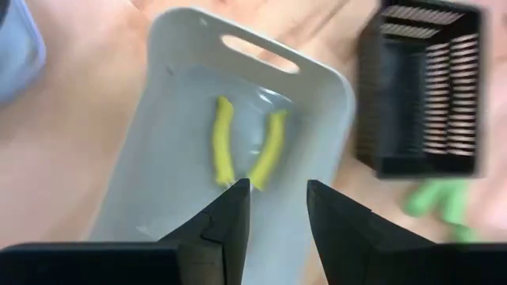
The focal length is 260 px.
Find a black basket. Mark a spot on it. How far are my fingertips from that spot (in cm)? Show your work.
Where the fingertips would meet: pixel (279, 189), depth: about 11.0 cm
Black basket: pixel (421, 35), depth: about 26.0 cm
Ahead = object depth - fingertip depth = 26.0 - 11.0 = 15.0 cm
Right of the fingertips: about 16.0 cm
Down from the fingertips: about -13.1 cm
Distance = sqrt(ahead^2 + right^2 + down^2) = sqrt(15.0^2 + 16.0^2 + (-13.1)^2) = 25.5 cm
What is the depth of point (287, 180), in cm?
24.0
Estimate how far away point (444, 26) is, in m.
0.246
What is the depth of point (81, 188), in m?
0.211
